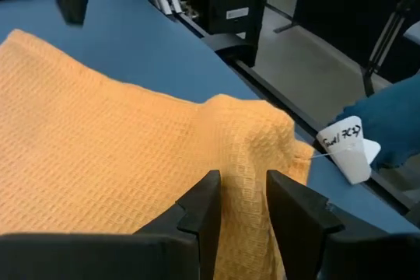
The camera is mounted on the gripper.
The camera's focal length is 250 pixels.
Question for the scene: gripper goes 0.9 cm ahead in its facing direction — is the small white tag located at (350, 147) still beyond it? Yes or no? yes
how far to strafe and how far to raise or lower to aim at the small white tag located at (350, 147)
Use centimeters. right 5.4 cm, up 1.0 cm
